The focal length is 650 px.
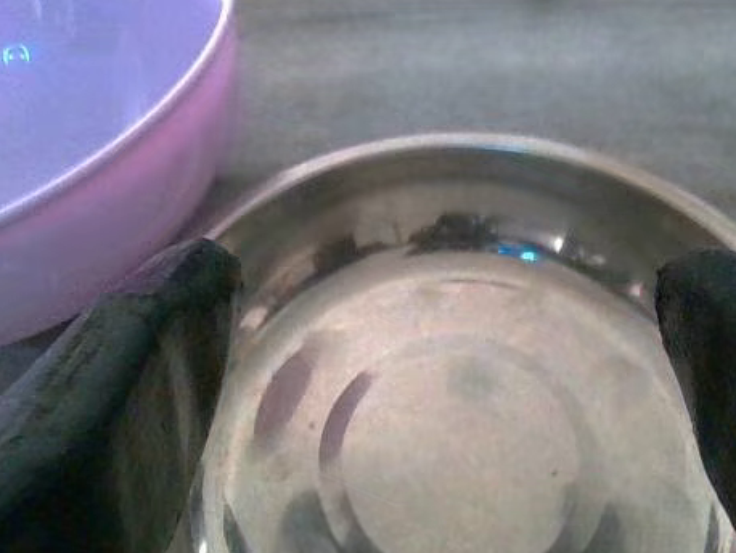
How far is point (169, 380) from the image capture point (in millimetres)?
73

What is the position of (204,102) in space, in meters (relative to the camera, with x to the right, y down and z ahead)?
(-0.034, -0.036, 0.135)

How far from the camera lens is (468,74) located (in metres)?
0.211

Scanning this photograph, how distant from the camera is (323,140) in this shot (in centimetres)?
19.7

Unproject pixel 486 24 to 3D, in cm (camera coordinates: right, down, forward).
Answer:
(4.3, -9.1, 22.7)

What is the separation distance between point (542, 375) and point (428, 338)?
2.6 centimetres

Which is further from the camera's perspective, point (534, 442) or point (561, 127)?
point (561, 127)

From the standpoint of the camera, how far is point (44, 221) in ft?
0.366

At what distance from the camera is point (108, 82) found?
191mm

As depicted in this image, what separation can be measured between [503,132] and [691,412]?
0.387 ft

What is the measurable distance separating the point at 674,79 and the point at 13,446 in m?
0.206

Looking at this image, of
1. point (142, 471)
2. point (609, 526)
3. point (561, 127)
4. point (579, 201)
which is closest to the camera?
point (142, 471)

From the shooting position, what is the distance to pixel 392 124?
7.83 inches

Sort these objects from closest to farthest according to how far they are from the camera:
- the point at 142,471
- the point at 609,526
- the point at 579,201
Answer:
1. the point at 142,471
2. the point at 609,526
3. the point at 579,201

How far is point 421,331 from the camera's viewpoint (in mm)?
150

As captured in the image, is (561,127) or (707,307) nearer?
(707,307)

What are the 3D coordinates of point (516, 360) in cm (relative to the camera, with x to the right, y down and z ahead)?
(3.3, 1.8, 14.4)

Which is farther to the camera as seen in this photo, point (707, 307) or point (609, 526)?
point (609, 526)

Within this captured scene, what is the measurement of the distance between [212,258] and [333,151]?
105 millimetres

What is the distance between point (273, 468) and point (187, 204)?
6.3 cm

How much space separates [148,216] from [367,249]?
51mm

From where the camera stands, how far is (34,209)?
109 mm

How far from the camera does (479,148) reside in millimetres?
154
